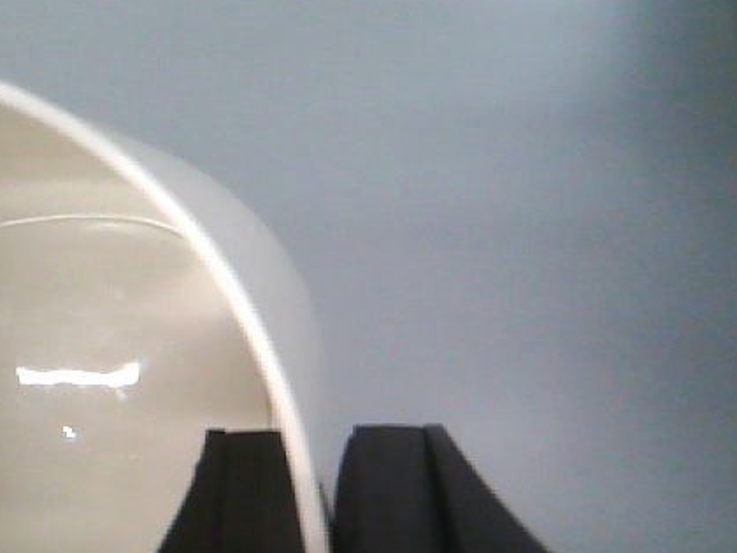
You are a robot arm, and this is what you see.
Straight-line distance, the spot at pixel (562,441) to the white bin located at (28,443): 0.91 m.
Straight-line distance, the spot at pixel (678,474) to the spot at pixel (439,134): 0.50 m.
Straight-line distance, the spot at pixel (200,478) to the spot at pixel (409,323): 1.18 m.
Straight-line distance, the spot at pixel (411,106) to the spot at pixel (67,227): 0.98 m.
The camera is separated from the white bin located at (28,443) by 0.17 m.
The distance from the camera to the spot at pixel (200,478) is 0.10 m.
